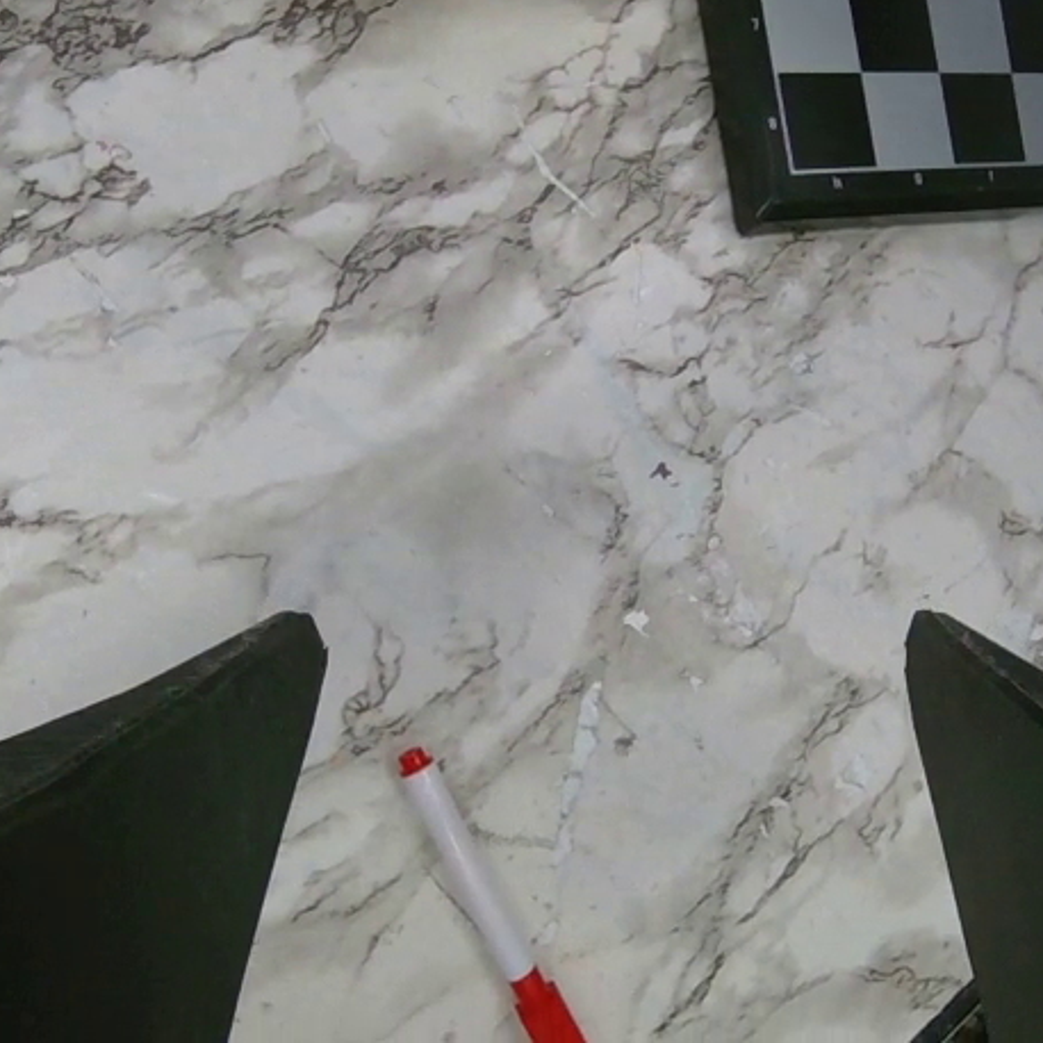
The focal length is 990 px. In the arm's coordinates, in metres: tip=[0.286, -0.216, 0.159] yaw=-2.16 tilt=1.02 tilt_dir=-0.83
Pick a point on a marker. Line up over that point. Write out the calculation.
Marker: at (431, 805)
Spot straight below the gripper: (447, 623)
Error right in the picture ≈ -0.004 m
Error up in the picture ≈ -0.050 m
Picture right, in the arm's axes = (cos(yaw), sin(yaw)) = (cos(-2.16), sin(-2.16)) = (-0.556, -0.831)
Picture up, in the arm's axes = (-sin(yaw), cos(yaw)) = (0.831, -0.556)
Move = error right * picture right + error up * picture up = -0.004 * (-0.556, -0.831) + (-0.050) * (0.831, -0.556) = (-0.039, 0.031) m
Target = tip + move = (0.286, -0.216) + (-0.039, 0.031) = (0.247, -0.185) m
Length of the move = sqrt((-0.039)^2 + 0.031^2) = 0.050 m
Lined up to begin with (within 0.02 m)? 0.050 >= 0.02, so no
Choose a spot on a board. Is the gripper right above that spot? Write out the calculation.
Board: at (948, 80)
Spot straight below the gripper: (447, 623)
Error right in the picture ≈ 0.162 m
Error up in the picture ≈ 0.183 m
Picture right, in the arm's axes = (cos(yaw), sin(yaw)) = (cos(-2.16), sin(-2.16)) = (-0.556, -0.831)
Picture up, in the arm's axes = (-sin(yaw), cos(yaw)) = (0.831, -0.556)
Move = error right * picture right + error up * picture up = 0.162 * (-0.556, -0.831) + 0.183 * (0.831, -0.556) = (0.062, -0.236) m
Target = tip + move = (0.286, -0.216) + (0.062, -0.236) = (0.348, -0.452) m
Length of the move = sqrt(0.062^2 + (-0.236)^2) = 0.244 m
Lined up (within 0.02 m)? 0.244 >= 0.02, so no
